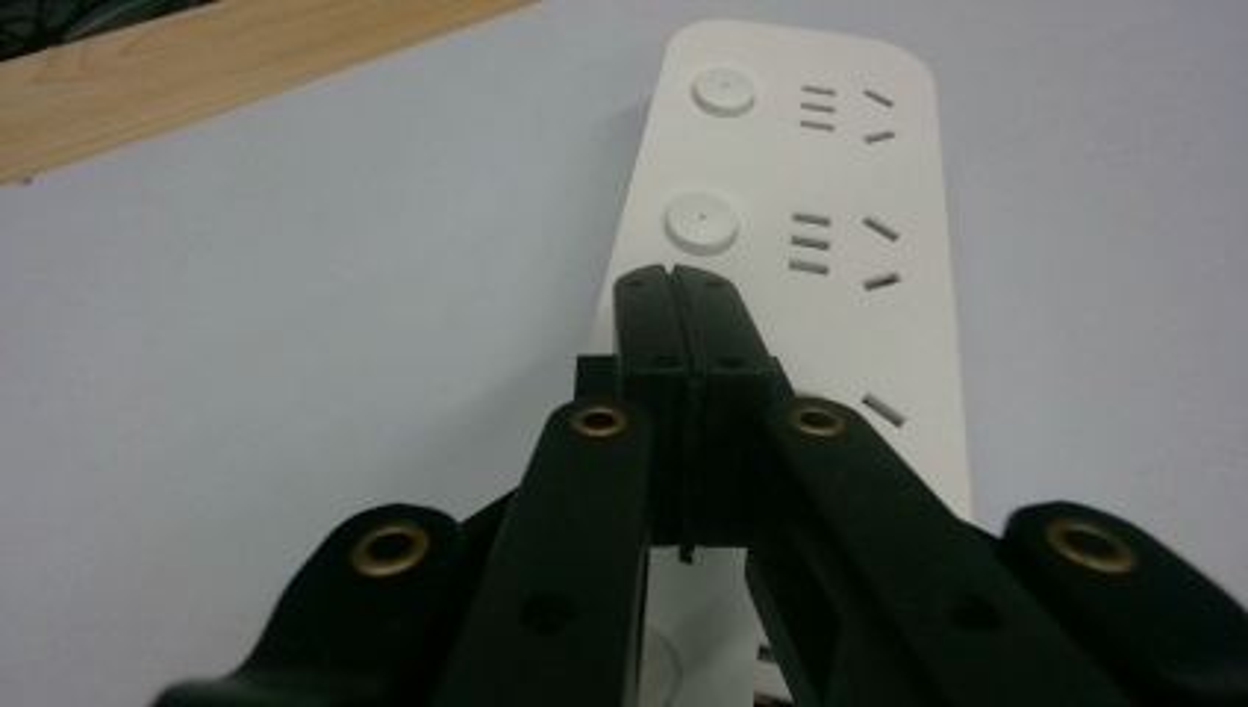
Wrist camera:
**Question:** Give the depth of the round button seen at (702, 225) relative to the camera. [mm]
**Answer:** 129mm

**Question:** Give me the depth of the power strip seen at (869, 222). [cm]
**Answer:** 13.2cm

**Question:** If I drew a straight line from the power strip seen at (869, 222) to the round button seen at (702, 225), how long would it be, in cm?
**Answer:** 3.5cm

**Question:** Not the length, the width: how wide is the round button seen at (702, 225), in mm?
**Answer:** 14mm

